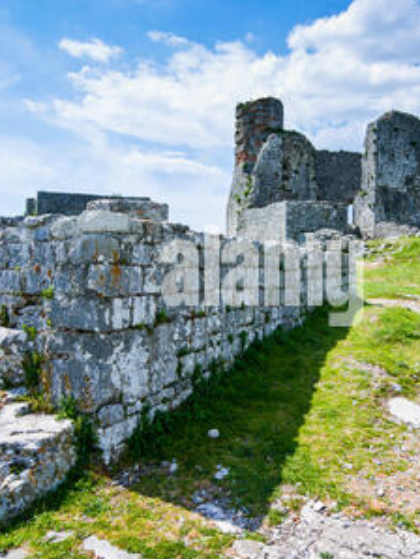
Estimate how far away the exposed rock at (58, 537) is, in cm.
367.3
